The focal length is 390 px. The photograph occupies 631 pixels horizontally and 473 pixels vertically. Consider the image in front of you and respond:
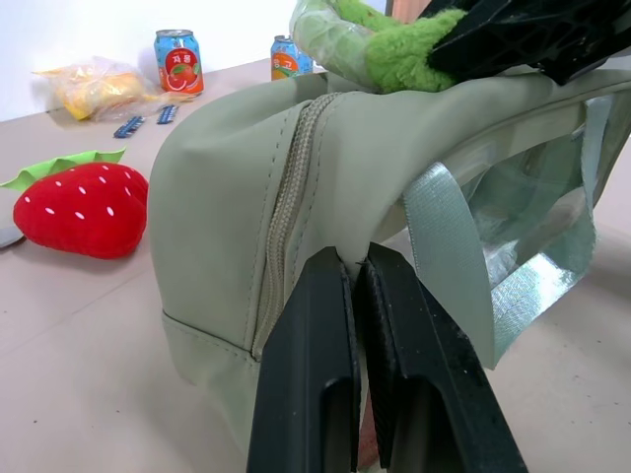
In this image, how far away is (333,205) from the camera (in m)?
0.10

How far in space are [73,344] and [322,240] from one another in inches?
7.63

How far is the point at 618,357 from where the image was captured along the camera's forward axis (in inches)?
9.18

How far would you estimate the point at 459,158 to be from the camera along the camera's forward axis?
0.11 meters

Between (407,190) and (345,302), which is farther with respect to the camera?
(407,190)

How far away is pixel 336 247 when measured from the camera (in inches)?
3.91

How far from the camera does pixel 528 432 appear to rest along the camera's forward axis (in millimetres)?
191

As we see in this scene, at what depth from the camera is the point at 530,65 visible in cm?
12.5

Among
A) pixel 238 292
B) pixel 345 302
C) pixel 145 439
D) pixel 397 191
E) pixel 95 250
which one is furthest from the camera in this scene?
pixel 95 250

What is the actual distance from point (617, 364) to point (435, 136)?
22.3cm

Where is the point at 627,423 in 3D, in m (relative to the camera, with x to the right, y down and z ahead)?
(0.162, 0.099, 0.199)

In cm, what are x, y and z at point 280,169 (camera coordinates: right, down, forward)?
(-1.0, -1.8, 10.6)

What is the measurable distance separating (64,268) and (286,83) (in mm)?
225

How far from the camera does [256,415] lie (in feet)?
0.19

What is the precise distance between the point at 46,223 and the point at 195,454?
18.5 cm

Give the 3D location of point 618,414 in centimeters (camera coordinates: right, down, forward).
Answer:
(16.0, 9.6, 20.2)

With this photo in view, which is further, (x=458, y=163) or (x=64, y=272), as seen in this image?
(x=64, y=272)

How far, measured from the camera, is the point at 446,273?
0.11m

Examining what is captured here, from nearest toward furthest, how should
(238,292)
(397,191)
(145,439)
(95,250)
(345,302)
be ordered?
1. (345,302)
2. (397,191)
3. (238,292)
4. (145,439)
5. (95,250)

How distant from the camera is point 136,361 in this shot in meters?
0.21

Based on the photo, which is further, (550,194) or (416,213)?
(550,194)

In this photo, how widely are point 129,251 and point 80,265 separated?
37 mm

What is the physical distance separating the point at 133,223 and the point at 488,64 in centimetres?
24.1
